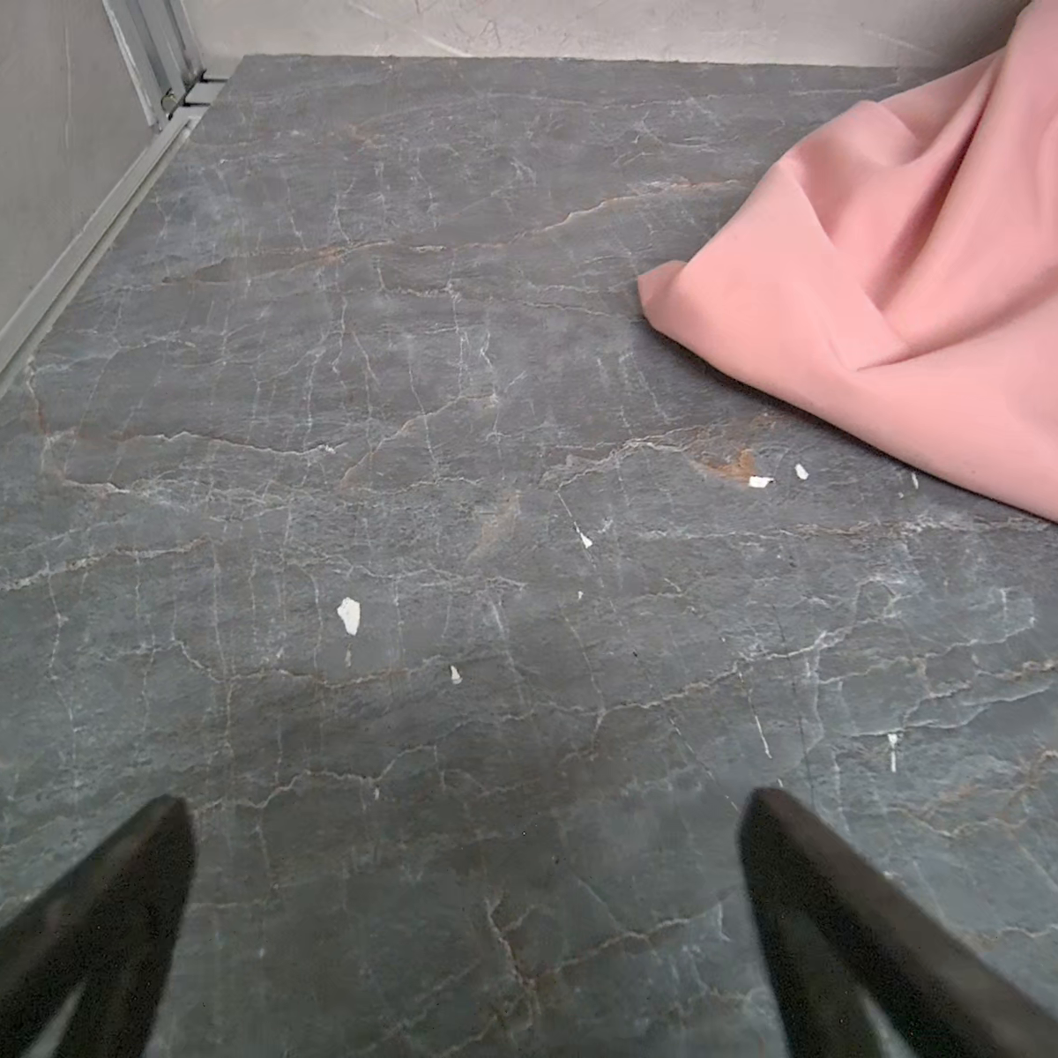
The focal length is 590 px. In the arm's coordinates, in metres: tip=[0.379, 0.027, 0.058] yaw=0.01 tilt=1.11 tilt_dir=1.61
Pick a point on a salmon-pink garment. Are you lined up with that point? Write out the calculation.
Salmon-pink garment: pixel (1012, 273)
Going straight down, the gripper lands at: (474, 883)
Gap right in the picture ≈ 0.184 m
Gap up in the picture ≈ 0.159 m
Picture right, in the arm's axes = (cos(yaw), sin(yaw)) = (cos(0.01), sin(0.01)) = (1.000, 0.010)
Picture up, in the arm's axes = (-sin(yaw), cos(yaw)) = (-0.010, 1.000)
Move = gap right * picture right + gap up * picture up = 0.184 * (1.000, 0.010) + 0.159 * (-0.010, 1.000) = (0.182, 0.161) m
Target = tip + move = (0.379, 0.027) + (0.182, 0.161) = (0.561, 0.188) m
Length of the move = sqrt(0.182^2 + 0.161^2) = 0.243 m
Lined up (within 0.02 m)? 0.243 >= 0.02, so no
